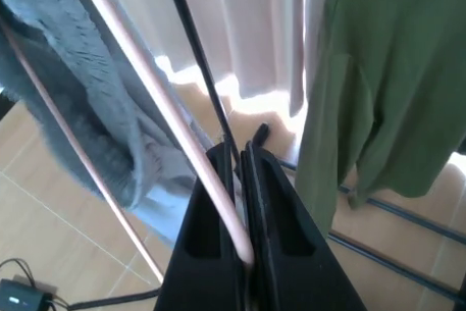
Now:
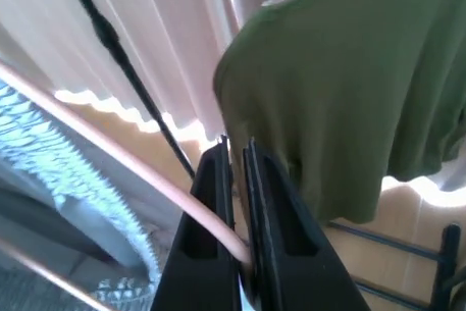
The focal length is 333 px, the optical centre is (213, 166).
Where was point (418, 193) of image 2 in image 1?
[464, 174]
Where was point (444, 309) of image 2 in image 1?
out of view
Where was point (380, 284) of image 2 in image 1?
[409, 265]
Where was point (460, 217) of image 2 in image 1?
out of view
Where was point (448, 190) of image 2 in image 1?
out of view
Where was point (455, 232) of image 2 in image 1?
out of view
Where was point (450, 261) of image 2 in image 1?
out of view
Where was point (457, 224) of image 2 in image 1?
out of view
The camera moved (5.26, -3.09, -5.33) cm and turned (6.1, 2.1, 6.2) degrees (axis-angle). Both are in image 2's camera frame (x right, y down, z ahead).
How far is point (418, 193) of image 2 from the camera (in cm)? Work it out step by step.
Same point in image 1: (464, 174)
Lens distortion: small
Corrected for the turn = (464, 174) rotated by (-6.1, -2.1, -6.2) degrees = (448, 183)
Parallax in x = 448 - 418 = 30 px
Pixels from centre = 448 - 213 = 235 px
Depth = (focal length * move right - pixels from centre * move ahead) / parallax = (333 * 5.26 - 235 * (-5.33)) / 30 = (1751.58 - (-1252.55)) / 30 = 3004.13 / 30 = 100.1 cm
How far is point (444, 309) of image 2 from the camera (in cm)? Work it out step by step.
Same point in image 1: out of view, so can't triangulate
Depth: about 85.9 cm
